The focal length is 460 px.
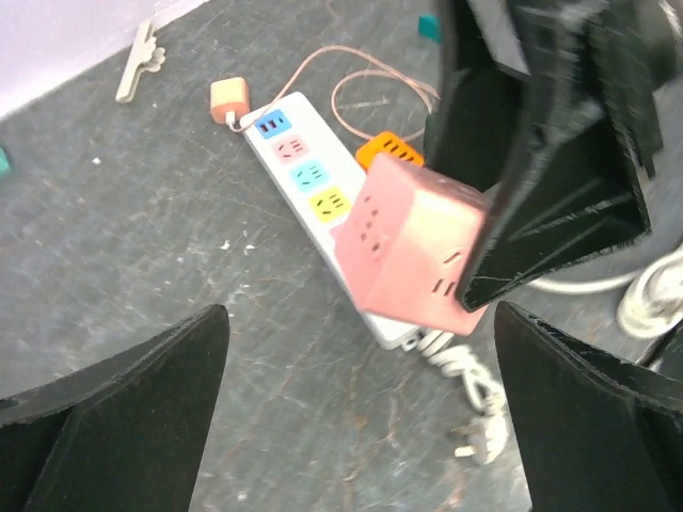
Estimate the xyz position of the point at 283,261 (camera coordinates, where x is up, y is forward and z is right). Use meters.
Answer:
(-0.006, 0.452, -0.056)

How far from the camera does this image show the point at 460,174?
0.239 m

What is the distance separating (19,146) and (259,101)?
0.286 m

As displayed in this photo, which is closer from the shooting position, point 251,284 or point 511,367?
point 511,367

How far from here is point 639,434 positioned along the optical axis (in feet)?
0.222

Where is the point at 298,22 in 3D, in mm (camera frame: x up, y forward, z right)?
(318, 630, -58)

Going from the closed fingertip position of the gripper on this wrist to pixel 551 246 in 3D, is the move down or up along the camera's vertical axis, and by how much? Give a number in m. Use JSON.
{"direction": "up", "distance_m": 0.023}

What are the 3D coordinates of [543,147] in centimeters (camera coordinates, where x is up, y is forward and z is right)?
(3.7, 15.4, 6.9)

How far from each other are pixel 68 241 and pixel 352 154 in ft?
1.015

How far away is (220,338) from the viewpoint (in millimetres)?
142

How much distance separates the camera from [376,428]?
1.215 feet

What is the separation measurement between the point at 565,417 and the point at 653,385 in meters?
0.020

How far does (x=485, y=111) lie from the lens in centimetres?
22.4

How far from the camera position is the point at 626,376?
0.084 metres

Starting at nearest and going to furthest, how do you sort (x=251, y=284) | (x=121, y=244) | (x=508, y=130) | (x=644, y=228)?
(x=644, y=228)
(x=508, y=130)
(x=251, y=284)
(x=121, y=244)

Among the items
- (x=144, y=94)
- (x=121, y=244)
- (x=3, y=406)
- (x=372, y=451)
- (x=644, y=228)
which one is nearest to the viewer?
(x=3, y=406)

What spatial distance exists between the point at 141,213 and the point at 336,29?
35.2 centimetres

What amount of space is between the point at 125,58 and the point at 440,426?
0.600 meters

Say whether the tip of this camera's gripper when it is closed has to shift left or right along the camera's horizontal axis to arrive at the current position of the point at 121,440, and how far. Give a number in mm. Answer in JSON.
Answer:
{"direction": "left", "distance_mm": 46}

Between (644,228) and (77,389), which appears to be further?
(644,228)

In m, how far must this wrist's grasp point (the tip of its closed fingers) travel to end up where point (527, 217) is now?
0.080

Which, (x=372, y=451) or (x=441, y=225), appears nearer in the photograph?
(x=441, y=225)

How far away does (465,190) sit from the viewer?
21.1 centimetres

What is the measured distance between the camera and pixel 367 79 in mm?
565

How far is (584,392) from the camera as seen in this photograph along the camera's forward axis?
8.5 cm

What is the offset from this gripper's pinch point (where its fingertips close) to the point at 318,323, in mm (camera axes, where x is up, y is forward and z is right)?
(-42, 269, -26)

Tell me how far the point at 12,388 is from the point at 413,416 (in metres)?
0.349
